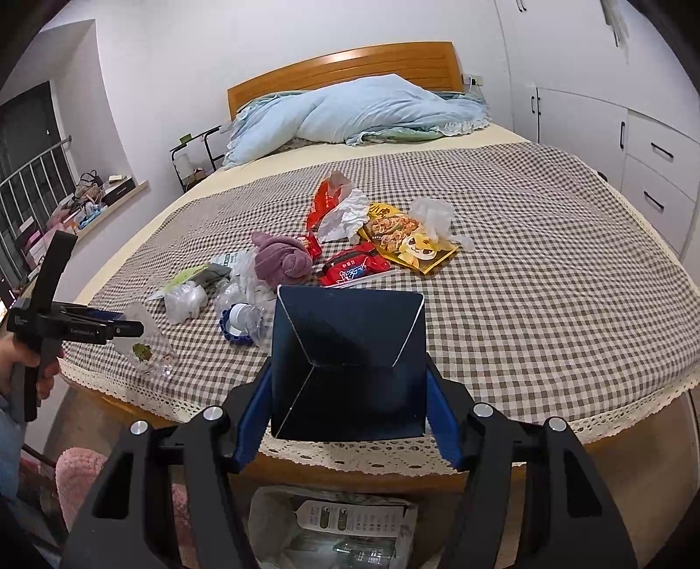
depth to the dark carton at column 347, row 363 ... 10.4 cm
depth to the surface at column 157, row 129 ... 145.2 cm
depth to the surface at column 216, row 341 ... 31.8 cm
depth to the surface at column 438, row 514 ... 37.9 cm
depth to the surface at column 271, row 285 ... 36.4 cm
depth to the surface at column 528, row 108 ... 122.7 cm
